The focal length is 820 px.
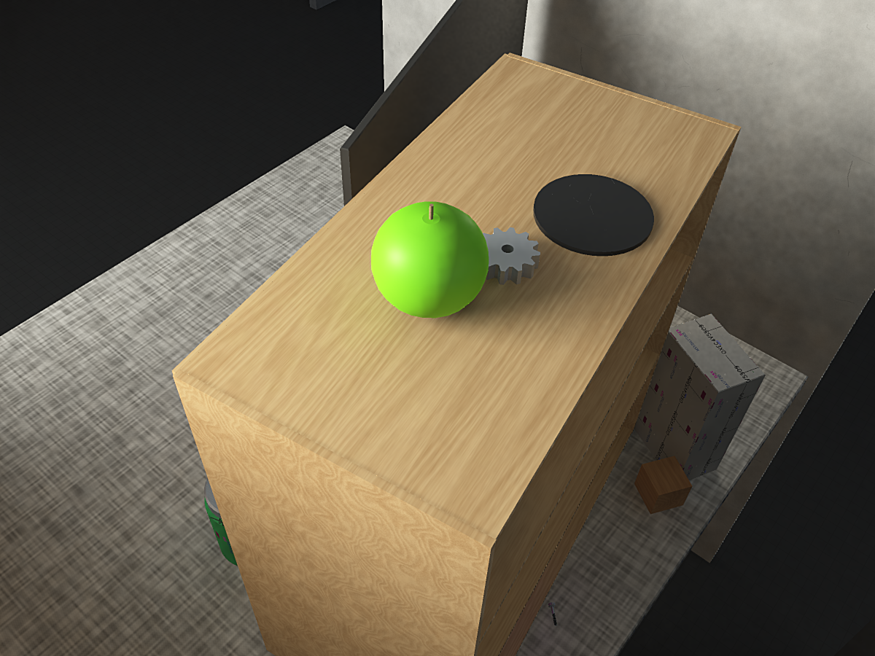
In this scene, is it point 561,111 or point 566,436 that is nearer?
point 566,436

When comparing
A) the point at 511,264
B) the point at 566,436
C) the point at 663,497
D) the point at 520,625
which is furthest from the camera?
the point at 663,497

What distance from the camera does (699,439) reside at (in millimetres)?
887

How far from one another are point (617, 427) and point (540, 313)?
1.088ft

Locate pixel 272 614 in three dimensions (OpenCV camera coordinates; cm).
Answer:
(-14.5, 25.2, 72.1)

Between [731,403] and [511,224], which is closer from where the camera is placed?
[511,224]

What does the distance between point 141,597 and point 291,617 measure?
24.1cm

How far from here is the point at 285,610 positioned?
2.268 feet

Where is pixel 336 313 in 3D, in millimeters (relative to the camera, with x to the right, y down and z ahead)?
(-65, -10, 530)

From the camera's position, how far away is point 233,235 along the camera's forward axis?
1.224 metres

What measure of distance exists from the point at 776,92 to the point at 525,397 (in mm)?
707

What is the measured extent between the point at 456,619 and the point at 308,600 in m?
0.174

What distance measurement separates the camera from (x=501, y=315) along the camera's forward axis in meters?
0.532

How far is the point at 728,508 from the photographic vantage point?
1.510 meters

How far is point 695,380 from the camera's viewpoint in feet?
2.794

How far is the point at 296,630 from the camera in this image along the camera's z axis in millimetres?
713

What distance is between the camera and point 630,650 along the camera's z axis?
1525 mm

